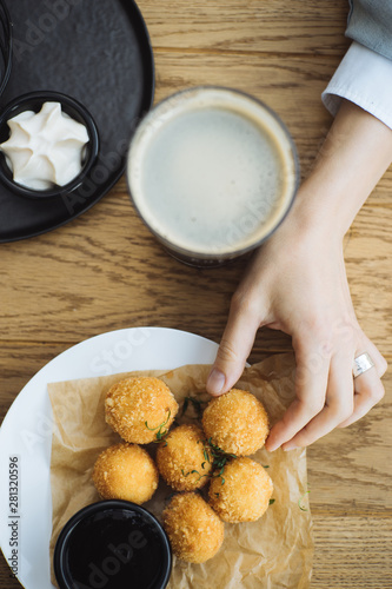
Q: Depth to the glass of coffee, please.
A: 399 millimetres.
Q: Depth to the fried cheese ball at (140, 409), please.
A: 427 millimetres.
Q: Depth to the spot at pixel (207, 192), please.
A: 398 millimetres.
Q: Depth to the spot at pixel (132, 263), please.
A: 470 millimetres.
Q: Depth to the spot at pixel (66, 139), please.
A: 438 millimetres.
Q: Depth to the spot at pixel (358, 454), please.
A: 473 millimetres.
